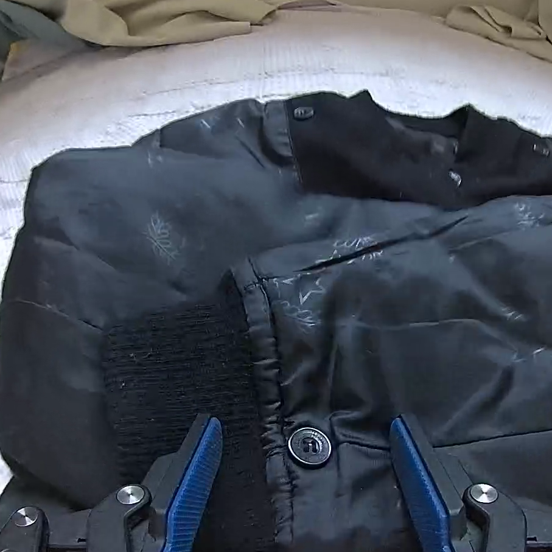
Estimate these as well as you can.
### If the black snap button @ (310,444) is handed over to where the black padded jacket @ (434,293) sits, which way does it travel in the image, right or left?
Right.

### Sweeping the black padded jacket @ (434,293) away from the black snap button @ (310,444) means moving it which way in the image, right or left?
Right.

